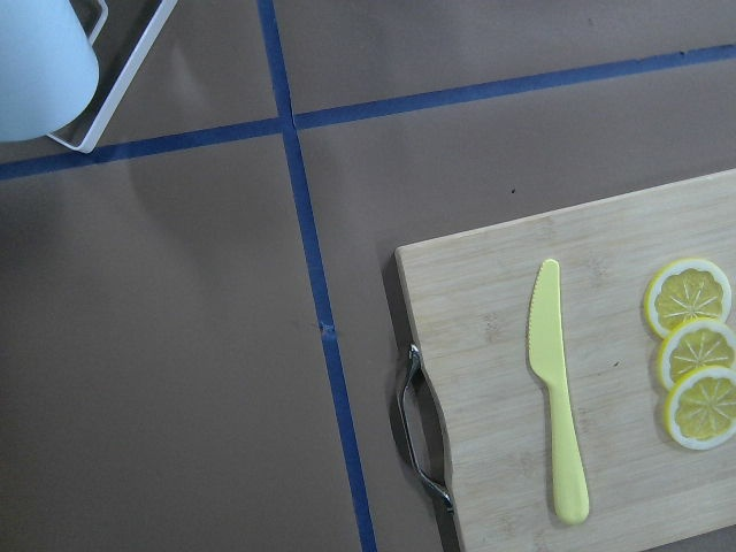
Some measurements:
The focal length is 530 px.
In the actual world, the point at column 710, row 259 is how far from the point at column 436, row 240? ~182 millimetres
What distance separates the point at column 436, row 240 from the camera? ~334 millimetres
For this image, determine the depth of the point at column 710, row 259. ~349 millimetres
